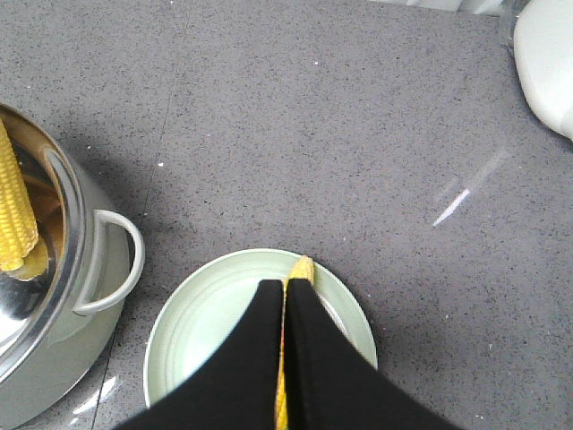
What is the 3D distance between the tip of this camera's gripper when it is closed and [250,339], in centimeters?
3.7

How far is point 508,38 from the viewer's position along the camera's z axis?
1.891 feet

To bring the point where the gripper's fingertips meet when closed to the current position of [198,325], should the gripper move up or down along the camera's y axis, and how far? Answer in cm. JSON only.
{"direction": "down", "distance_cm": 8.2}

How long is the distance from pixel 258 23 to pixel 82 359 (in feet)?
1.415

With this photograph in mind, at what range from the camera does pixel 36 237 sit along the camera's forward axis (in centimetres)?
35.3

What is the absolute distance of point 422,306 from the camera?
1.432 feet

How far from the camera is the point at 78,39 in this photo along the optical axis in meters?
0.531

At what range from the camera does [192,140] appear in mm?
491

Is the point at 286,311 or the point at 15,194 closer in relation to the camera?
the point at 286,311

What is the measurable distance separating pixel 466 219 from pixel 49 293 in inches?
15.66

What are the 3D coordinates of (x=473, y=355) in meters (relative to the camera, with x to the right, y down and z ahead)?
(0.177, 0.145, 0.422)

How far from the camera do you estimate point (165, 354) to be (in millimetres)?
387

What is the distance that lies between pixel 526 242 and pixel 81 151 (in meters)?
0.482

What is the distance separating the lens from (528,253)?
46.8 centimetres

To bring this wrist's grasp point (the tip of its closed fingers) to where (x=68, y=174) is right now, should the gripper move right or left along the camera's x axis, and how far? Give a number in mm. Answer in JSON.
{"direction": "left", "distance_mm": 155}

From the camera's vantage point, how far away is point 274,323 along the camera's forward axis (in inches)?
3.58

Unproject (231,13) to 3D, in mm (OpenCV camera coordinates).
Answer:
(-70, -241, 569)

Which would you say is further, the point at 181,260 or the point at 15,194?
the point at 181,260

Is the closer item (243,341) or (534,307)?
(243,341)

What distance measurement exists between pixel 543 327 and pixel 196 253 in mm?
349

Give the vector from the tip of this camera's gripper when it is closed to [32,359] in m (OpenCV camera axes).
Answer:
(-0.158, 0.068, 0.157)

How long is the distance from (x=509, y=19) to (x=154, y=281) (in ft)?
1.768

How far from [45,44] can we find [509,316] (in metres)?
0.592

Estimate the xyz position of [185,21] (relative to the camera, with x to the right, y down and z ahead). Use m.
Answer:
(-0.126, -0.227, 0.558)

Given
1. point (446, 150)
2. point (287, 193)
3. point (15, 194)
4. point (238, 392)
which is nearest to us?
point (238, 392)

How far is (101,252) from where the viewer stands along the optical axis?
1.023 feet

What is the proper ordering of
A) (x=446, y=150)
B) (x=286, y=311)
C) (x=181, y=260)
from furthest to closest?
(x=446, y=150) → (x=181, y=260) → (x=286, y=311)
